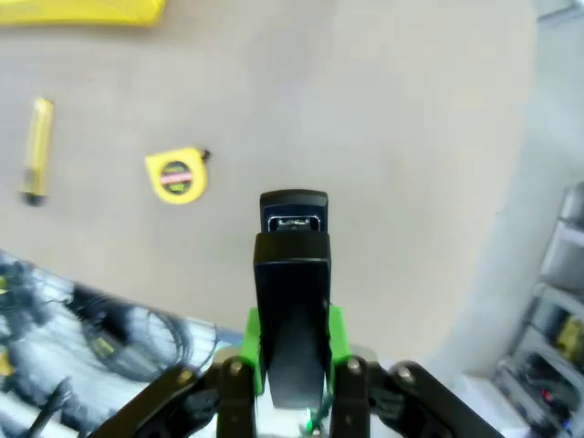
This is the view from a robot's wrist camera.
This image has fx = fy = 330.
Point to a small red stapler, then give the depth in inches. There isn't a small red stapler in this view.
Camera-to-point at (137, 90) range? Around 13.1 in.
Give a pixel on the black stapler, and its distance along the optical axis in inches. (293, 265), 4.0 in
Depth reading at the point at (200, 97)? Depth: 13.4 in.
